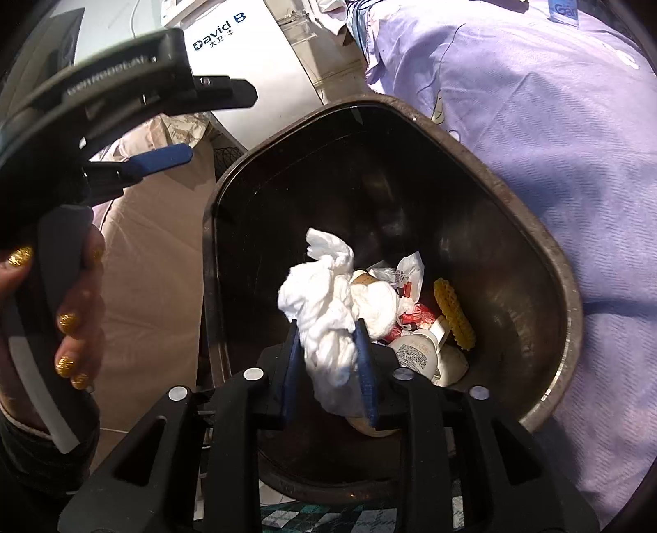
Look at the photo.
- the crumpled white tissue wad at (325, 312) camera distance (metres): 0.115
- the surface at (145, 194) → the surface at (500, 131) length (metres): 0.966
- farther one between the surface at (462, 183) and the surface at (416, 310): surface at (416, 310)
